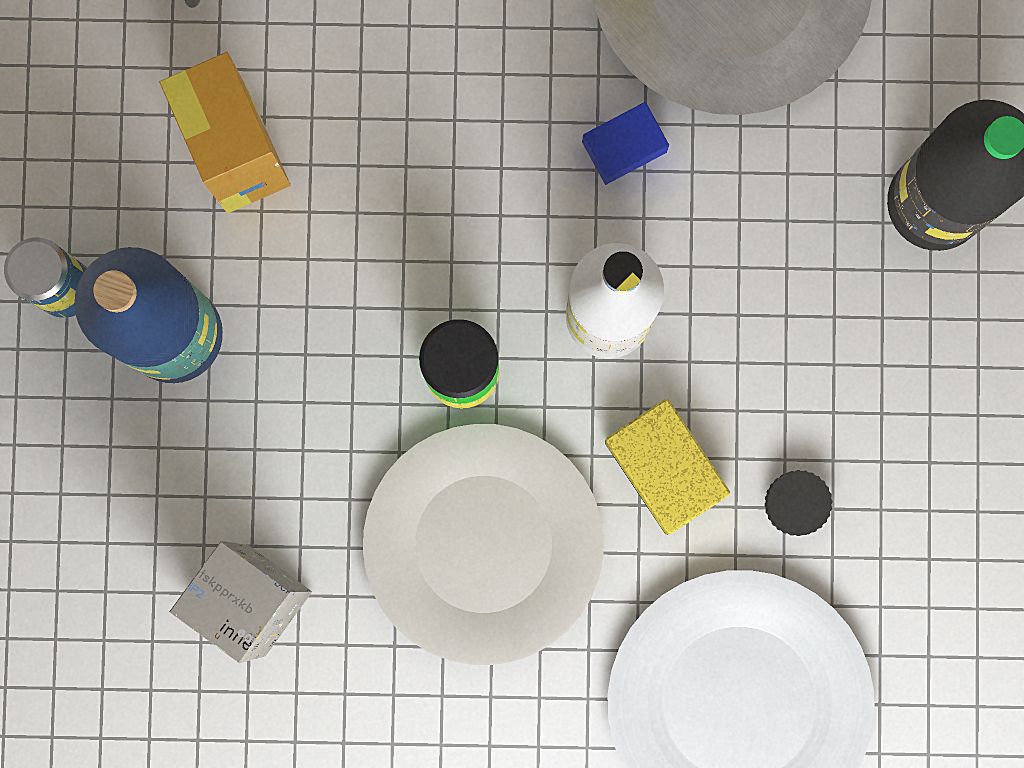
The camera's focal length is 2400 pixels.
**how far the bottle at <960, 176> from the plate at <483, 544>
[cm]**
53 cm.

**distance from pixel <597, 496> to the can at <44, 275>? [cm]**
51 cm.

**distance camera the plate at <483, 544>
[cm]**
210 cm.

